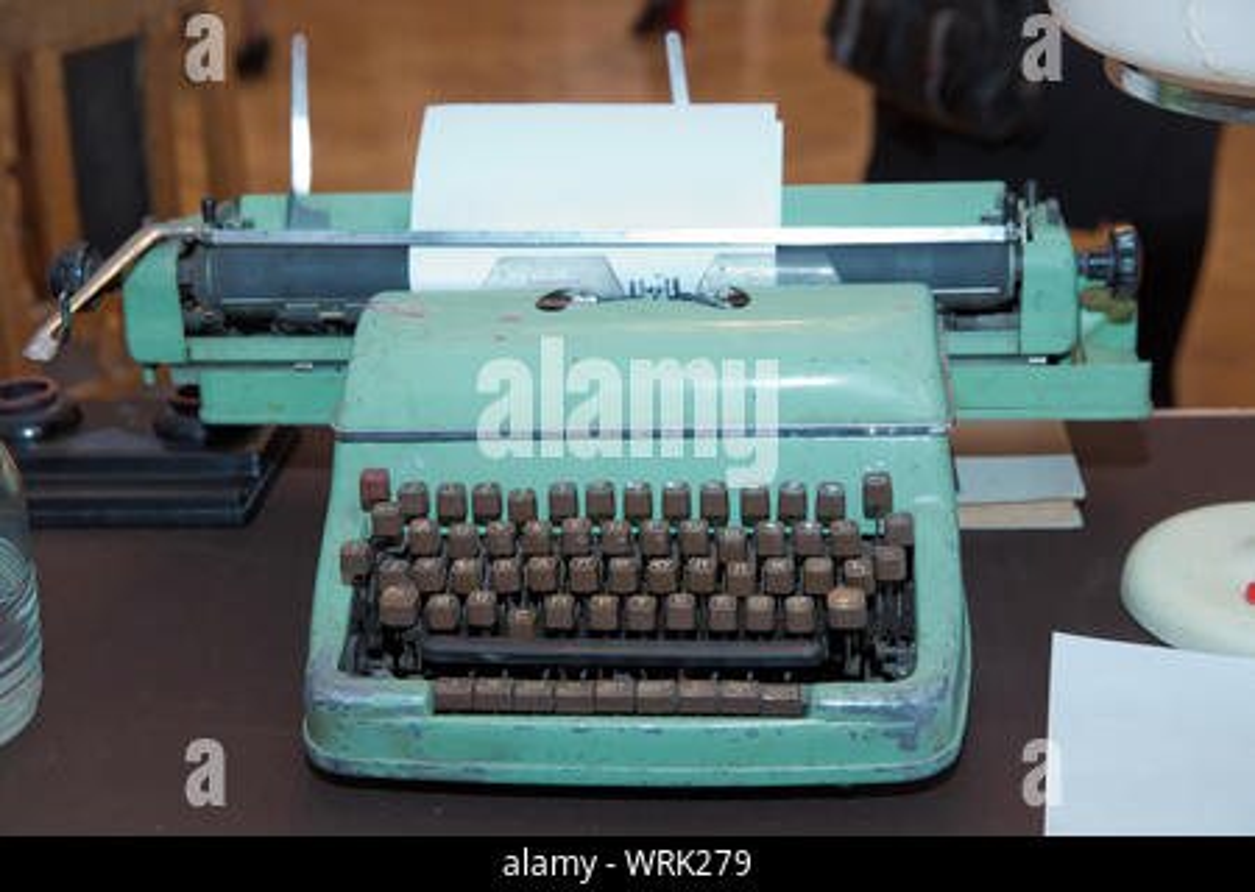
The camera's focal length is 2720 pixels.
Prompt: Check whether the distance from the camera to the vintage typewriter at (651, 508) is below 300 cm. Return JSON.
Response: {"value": true}

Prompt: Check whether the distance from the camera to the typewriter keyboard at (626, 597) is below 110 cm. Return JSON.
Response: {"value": false}

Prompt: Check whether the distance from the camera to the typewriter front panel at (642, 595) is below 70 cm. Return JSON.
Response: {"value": false}

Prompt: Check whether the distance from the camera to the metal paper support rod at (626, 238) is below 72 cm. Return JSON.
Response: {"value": false}

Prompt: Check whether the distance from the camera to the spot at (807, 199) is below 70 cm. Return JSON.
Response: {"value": false}

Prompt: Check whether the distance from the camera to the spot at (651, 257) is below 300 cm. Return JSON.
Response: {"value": true}

